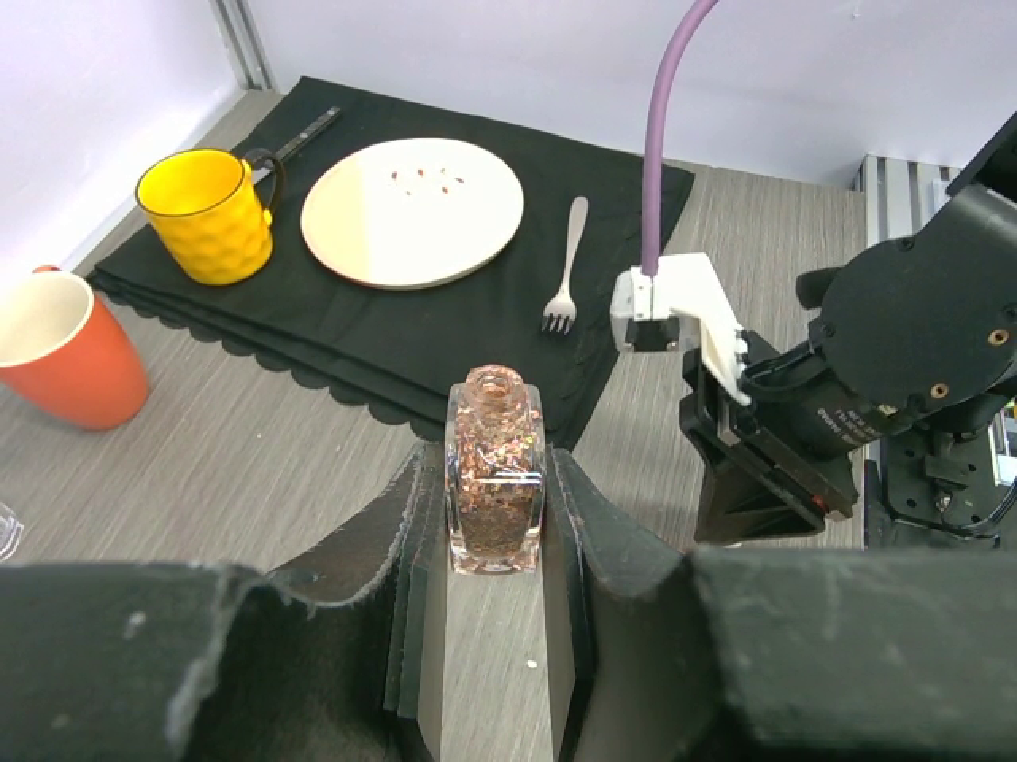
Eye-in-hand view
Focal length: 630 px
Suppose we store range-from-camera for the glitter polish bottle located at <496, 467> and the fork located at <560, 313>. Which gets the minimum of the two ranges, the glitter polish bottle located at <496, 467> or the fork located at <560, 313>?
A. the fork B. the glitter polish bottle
B
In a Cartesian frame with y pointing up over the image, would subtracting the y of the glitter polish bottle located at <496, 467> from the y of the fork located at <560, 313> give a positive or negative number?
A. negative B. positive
B
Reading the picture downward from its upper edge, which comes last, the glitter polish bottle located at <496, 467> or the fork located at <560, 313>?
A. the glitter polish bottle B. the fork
A
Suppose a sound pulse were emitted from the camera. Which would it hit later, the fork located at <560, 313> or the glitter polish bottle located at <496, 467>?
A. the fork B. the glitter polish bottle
A
